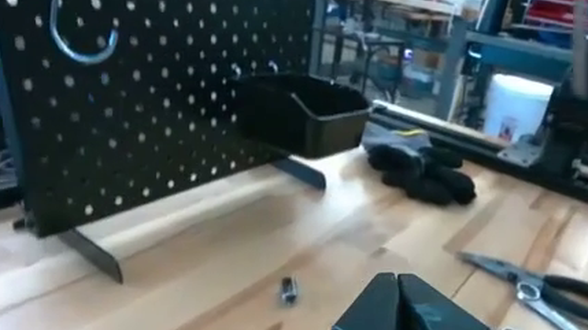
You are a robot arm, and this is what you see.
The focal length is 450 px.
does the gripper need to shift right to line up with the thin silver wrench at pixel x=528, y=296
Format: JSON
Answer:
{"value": true}
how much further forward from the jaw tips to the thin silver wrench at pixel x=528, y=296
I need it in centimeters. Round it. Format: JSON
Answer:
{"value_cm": 25}
